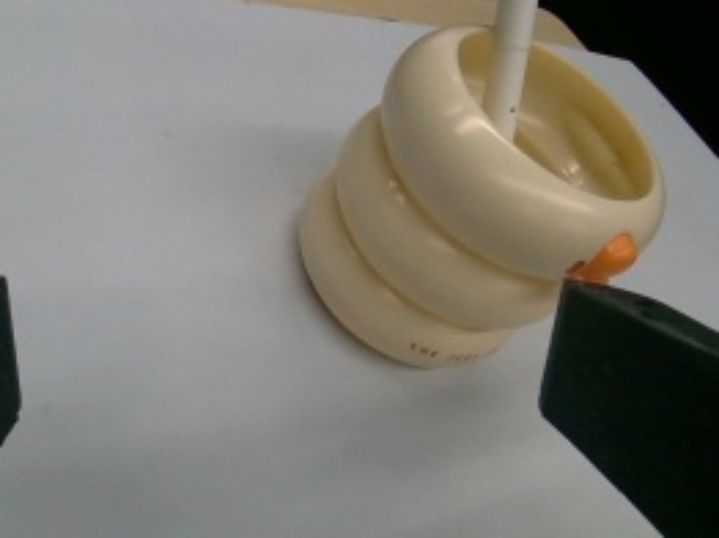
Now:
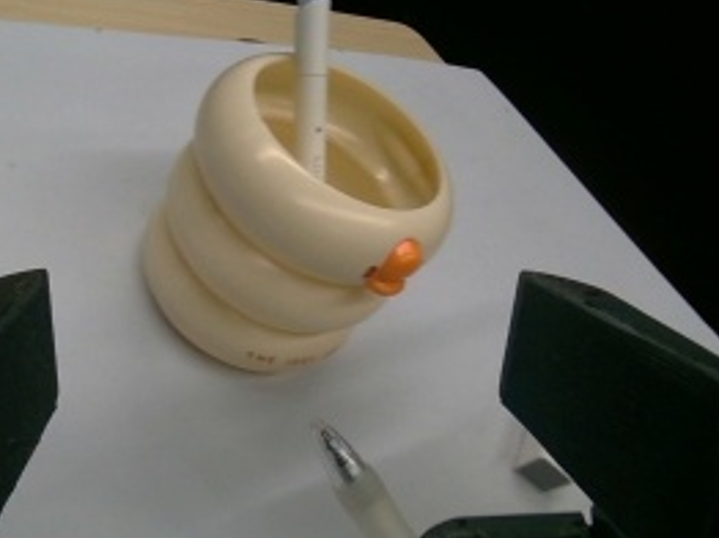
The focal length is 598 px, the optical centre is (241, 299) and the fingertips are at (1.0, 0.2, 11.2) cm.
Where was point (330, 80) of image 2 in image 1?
[529, 57]
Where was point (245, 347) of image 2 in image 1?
[408, 338]
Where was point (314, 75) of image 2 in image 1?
[517, 49]
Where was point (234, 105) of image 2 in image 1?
[435, 74]
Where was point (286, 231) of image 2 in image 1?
[486, 214]
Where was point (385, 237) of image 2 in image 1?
[598, 229]
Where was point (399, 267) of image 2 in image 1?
[608, 264]
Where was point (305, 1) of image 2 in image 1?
out of view
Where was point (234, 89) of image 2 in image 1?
[434, 58]
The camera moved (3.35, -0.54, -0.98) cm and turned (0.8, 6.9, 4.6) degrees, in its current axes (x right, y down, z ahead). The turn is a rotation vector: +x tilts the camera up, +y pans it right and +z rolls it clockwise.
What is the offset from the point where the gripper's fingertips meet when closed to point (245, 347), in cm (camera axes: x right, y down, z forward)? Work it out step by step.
Match in image 1: (408, 338)
Lens distortion: small
With the camera's turn undone = (408, 338) rotated by (-0.8, -6.9, -4.6) degrees = (336, 335)
Shift in x = 336 - 245 = 91 px
Pixels from centre = 336 - 241 = 95 px
Depth = (focal length * move right - pixels from centre * move ahead) / shift = (598 * 3.35 - 95 * (-0.98)) / 91 = (2003.3 - (-93.1)) / 91 = 2096.4 / 91 = 23.0 cm
Right of the camera = (x - centre x) * depth / focal length = (245 - 241) * 23.0 / 598 = 0.2 cm
Down from the camera = (y - centre y) * depth / focal length = (347 - 299) * 23.0 / 598 = 1.8 cm
Offset = (right, down, depth) - fingertips = (0.2, 1.8, 23.0) - (1.0, 0.2, 11.2) = (-0.8, 1.6, 11.8) cm
Is that point where the fingertips would close? no
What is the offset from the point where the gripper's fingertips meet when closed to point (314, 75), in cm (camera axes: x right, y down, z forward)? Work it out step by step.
Match in image 1: (517, 49)
Lens distortion: small
With the camera's turn undone = (517, 49) rotated by (-0.8, -6.9, -4.6) degrees = (413, 52)
Shift in x = 413 - 314 = 99 px
Pixels from centre = 413 - 241 = 172 px
Depth = (focal length * move right - pixels from centre * move ahead) / shift = (598 * 3.35 - 172 * (-0.98)) / 99 = (2003.3 - (-168.56)) / 99 = 2171.86 / 99 = 21.9 cm
Right of the camera = (x - centre x) * depth / focal length = (314 - 241) * 21.9 / 598 = 2.7 cm
Down from the camera = (y - centre y) * depth / focal length = (75 - 299) * 21.9 / 598 = -8.2 cm
Offset = (right, down, depth) - fingertips = (2.7, -8.2, 21.9) - (1.0, 0.2, 11.2) = (1.7, -8.4, 10.7) cm
Is that point where the fingertips would close? no
